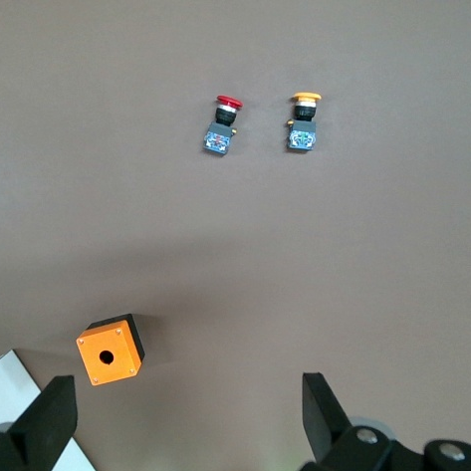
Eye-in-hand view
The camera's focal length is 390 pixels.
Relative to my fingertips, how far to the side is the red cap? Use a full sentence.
In the left-right direction, the red cap is displaced from the claw by 3.1 cm right.
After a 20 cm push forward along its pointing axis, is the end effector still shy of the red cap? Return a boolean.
True
